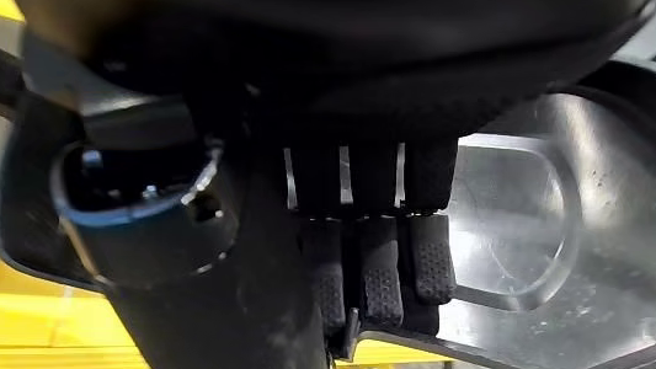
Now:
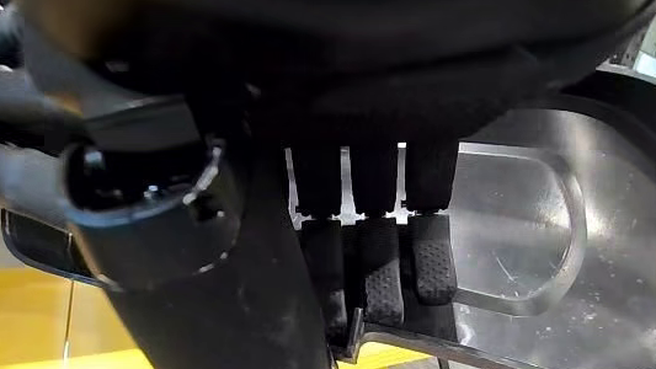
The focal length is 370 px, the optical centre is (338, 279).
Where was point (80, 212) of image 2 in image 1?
on the gripper
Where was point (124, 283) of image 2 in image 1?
on the gripper
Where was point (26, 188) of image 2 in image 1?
moved
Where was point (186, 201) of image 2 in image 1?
on the gripper
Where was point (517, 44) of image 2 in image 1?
on the gripper
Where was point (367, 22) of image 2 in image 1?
on the gripper
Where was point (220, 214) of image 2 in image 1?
on the gripper
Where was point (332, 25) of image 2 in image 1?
on the gripper
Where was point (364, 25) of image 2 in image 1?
on the gripper
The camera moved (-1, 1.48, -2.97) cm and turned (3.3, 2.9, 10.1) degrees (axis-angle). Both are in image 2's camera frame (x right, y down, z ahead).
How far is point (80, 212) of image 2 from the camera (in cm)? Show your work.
Match in image 1: it moves with the camera, so can't triangulate
Depth by eye ≈ 4.7 cm
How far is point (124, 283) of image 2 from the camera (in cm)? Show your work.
Match in image 1: it moves with the camera, so can't triangulate
Depth by eye ≈ 5.2 cm
